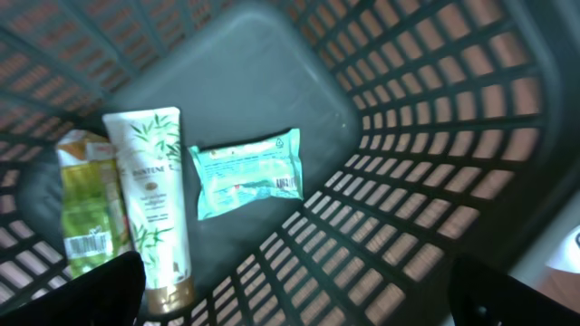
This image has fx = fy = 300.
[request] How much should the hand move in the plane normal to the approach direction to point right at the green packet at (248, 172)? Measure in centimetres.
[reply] Move 4.8 centimetres to the left and 8.6 centimetres down.
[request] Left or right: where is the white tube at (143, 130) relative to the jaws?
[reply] Looks like left.
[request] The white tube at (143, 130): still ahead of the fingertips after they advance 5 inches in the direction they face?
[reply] Yep
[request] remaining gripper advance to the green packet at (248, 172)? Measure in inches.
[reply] The green packet at (248, 172) is 9.0 inches ahead.
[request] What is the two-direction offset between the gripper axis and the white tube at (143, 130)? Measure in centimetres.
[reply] The in-plane displacement from the gripper axis to the white tube at (143, 130) amounts to 15.7 centimetres to the left and 3.4 centimetres down.
